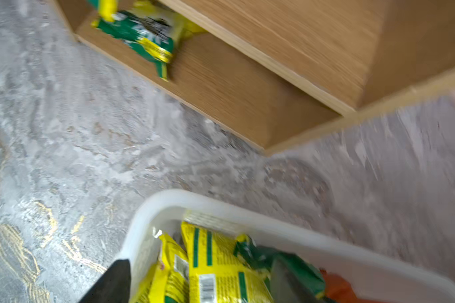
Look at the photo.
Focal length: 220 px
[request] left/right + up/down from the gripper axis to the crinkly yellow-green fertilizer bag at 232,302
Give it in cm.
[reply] right: 3 centimeters, down: 11 centimeters
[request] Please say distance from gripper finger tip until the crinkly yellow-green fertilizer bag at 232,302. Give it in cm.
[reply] 13 centimeters
